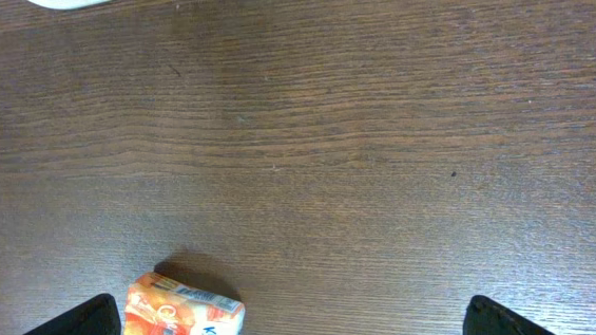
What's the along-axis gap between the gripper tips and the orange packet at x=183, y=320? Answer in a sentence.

Measured along the approach axis, the fingertips are short of the orange packet at x=183, y=320 by 0.089 m.

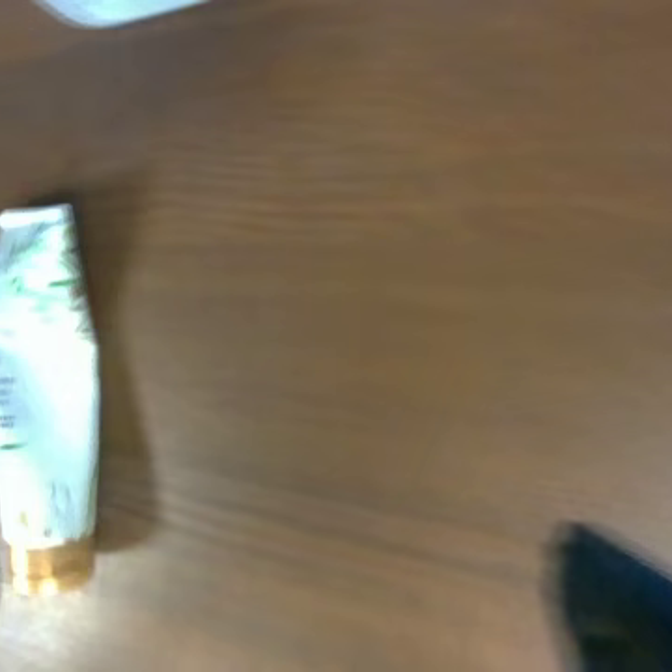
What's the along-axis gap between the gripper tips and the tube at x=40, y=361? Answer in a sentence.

Measured along the approach axis, the fingertips are short of the tube at x=40, y=361 by 0.219 m.

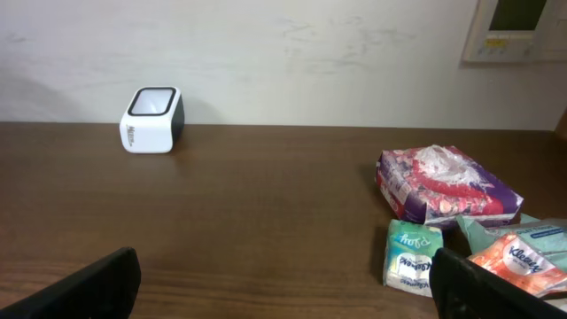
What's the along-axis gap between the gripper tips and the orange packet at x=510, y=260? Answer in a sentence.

Measured along the approach axis, the fingertips are short of the orange packet at x=510, y=260 by 0.118 m.

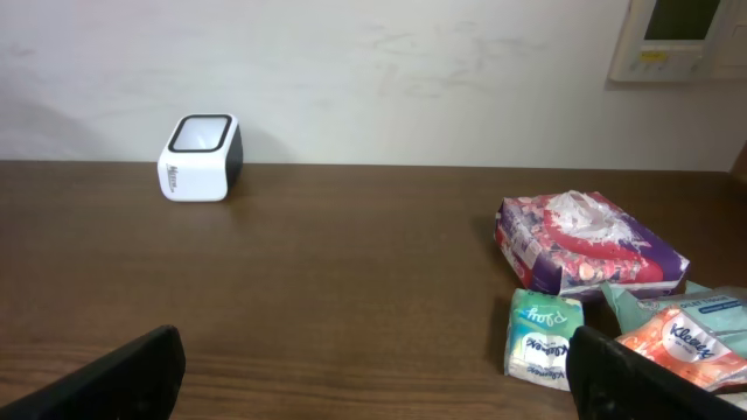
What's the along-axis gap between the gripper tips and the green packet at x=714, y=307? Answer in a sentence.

Measured along the approach axis, the fingertips are short of the green packet at x=714, y=307 by 0.151 m.

